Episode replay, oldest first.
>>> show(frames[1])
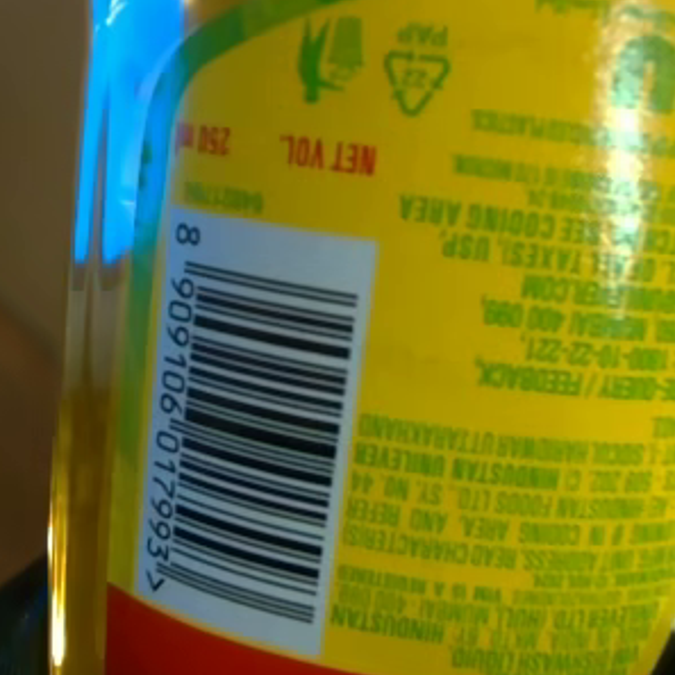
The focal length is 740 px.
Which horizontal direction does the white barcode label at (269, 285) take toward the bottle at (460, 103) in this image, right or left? Right
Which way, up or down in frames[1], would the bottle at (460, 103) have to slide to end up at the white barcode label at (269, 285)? Down
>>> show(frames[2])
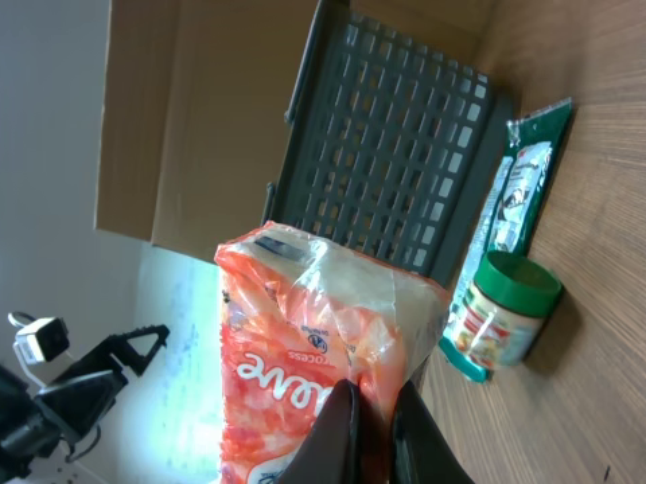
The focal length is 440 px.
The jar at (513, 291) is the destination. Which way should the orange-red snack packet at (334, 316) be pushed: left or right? Right
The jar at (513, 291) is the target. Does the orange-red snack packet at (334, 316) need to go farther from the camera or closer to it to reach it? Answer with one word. Farther
